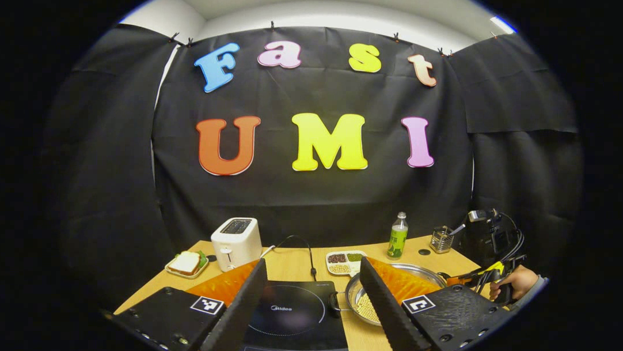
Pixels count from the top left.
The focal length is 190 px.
So how far away from us is the sandwich plate seen at 186,264 in this picture? Tell me briefly.

It's about 43.5 centimetres away.

does the pot seen at 364,307 sit further than 50 centimetres away from the lens
True or false?

False

Along the viewing direction, how far away is point 354,251? Tell me briefly.

The depth is 63.4 centimetres.

Camera distance of point 301,138? Tell me briefly.

It's 81.5 centimetres away.

How far does the camera sit from point 394,184? Tell me briefly.

The depth is 83.0 centimetres.

Point 341,94 is how far from the camera? Tell me briefly.

I'd say 83.3 centimetres.

From the camera, how far is point 382,123? Tell me briefly.

I'd say 83.5 centimetres.

